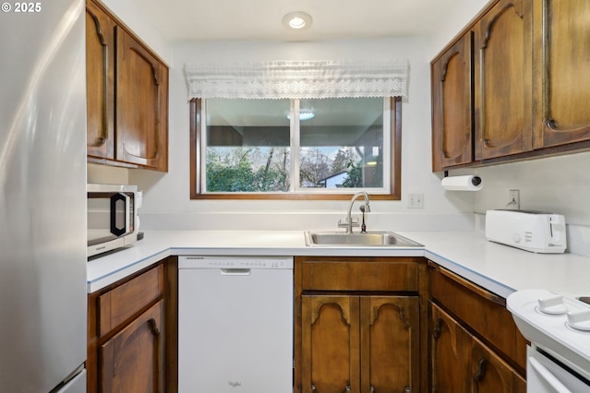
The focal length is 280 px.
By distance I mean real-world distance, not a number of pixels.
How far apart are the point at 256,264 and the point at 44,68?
1081mm

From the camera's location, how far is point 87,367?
0.90 meters

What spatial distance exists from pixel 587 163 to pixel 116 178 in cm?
259

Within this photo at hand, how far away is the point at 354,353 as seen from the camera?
140 cm

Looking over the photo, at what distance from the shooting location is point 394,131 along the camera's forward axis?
2064 millimetres

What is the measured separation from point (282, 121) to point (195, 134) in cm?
67

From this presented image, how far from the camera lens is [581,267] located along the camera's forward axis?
1.06 metres

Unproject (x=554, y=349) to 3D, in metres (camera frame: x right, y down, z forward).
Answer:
(0.56, 0.33, 0.61)

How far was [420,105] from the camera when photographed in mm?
2017

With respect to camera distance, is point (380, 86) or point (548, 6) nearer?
point (548, 6)

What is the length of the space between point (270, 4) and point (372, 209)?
1.46 metres

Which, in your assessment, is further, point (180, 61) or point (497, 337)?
point (180, 61)

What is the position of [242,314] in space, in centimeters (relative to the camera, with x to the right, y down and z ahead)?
(-27, 60, 142)

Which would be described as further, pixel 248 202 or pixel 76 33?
pixel 248 202

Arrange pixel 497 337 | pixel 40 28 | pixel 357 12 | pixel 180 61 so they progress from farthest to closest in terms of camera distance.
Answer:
pixel 180 61 > pixel 357 12 > pixel 497 337 > pixel 40 28

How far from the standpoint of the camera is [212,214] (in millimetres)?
2034

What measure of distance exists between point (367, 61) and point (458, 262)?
1.46 m

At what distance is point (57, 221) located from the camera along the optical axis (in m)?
0.65

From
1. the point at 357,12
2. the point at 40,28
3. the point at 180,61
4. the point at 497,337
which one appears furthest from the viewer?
the point at 180,61

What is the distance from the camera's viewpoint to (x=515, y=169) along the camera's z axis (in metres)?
1.59

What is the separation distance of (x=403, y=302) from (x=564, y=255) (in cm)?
72

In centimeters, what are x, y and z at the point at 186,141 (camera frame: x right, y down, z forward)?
(-81, -41, 208)

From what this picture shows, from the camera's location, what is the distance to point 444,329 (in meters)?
1.25
